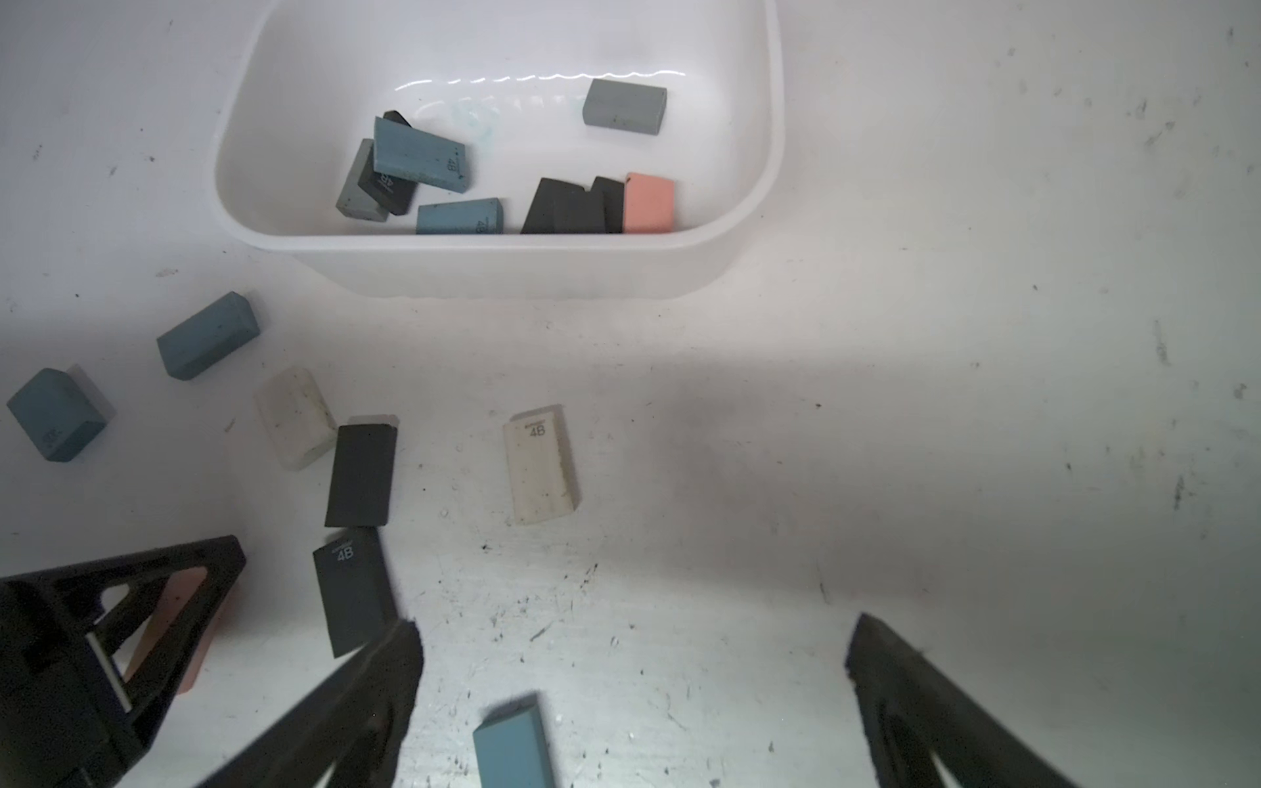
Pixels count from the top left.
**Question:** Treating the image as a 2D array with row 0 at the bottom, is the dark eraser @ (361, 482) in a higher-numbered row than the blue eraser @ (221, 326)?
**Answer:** no

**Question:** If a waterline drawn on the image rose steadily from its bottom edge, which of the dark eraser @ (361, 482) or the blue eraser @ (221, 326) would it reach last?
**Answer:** the blue eraser

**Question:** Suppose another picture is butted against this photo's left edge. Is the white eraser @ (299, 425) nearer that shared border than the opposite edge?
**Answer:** yes

